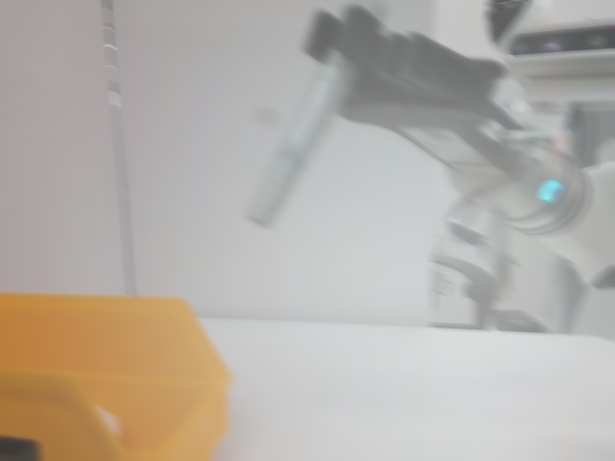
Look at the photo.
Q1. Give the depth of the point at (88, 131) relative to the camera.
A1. 696 millimeters

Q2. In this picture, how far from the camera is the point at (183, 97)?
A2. 733 millimeters

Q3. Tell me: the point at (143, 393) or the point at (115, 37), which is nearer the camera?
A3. the point at (143, 393)

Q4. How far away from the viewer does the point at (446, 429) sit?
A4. 465 millimeters

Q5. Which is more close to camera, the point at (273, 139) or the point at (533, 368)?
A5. the point at (533, 368)

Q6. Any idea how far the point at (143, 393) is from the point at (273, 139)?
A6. 381 millimeters

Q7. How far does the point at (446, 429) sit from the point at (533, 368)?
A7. 158 millimeters

